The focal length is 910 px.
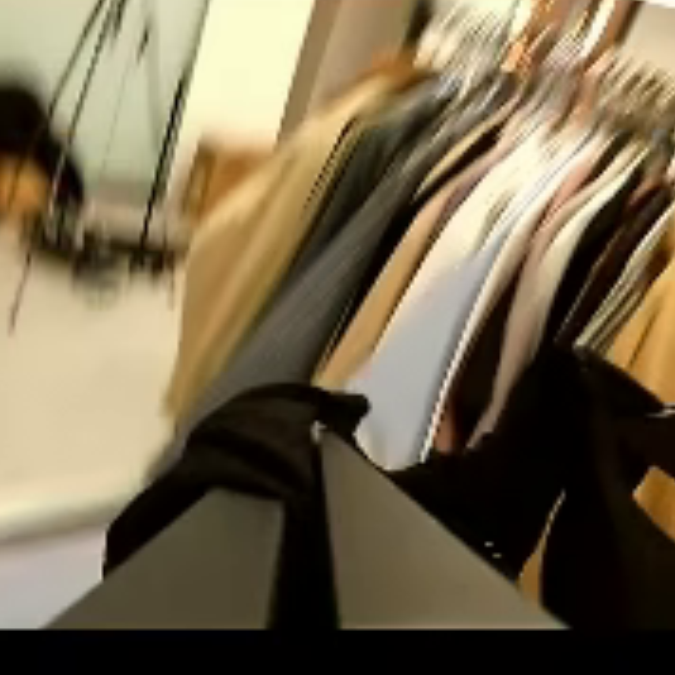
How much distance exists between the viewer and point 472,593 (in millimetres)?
119

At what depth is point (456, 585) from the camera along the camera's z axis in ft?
0.395

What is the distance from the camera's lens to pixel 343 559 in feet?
0.435

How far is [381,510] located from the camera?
0.464 feet

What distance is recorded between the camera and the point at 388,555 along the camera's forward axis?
0.426 ft
